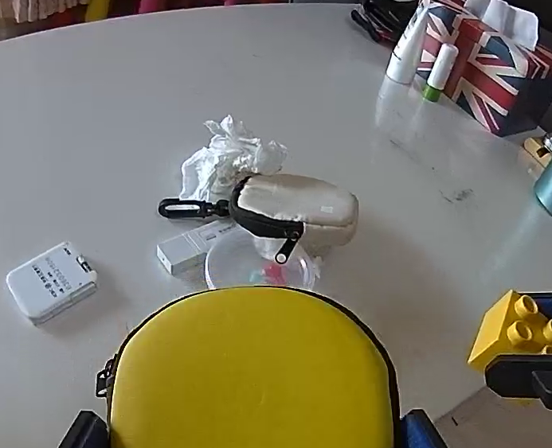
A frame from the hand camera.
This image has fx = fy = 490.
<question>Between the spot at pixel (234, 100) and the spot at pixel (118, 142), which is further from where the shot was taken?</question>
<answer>spot at pixel (234, 100)</answer>
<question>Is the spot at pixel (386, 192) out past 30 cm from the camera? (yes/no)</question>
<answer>Yes.</answer>
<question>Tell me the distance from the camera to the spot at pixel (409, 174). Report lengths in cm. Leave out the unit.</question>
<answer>40.7</answer>
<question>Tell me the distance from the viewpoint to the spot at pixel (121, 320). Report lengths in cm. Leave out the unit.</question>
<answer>25.7</answer>
